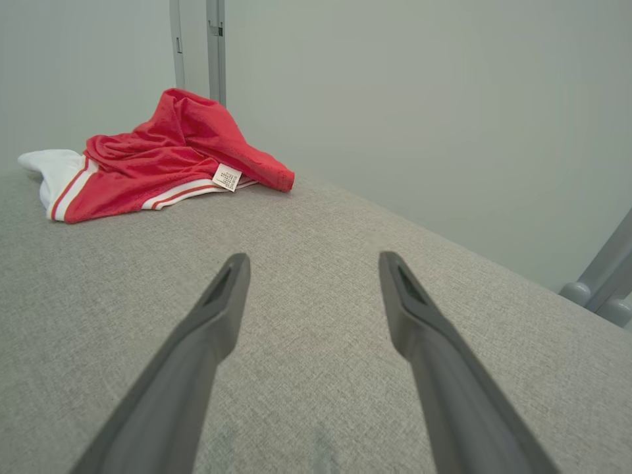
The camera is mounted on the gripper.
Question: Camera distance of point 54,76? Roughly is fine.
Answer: Looking through the camera, point 54,76 is about 622 mm away.

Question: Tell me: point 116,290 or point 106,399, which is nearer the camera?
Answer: Between point 116,290 and point 106,399, the one closer to the camera is point 106,399.

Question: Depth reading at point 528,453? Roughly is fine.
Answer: The range from the camera to point 528,453 is 52 mm.

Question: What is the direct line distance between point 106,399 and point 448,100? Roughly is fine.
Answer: Between point 106,399 and point 448,100, the distance is 637 mm.

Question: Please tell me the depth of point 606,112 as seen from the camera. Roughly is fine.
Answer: The camera depth at point 606,112 is 458 mm.

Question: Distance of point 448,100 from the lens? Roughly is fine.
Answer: Looking through the camera, point 448,100 is about 584 mm away.

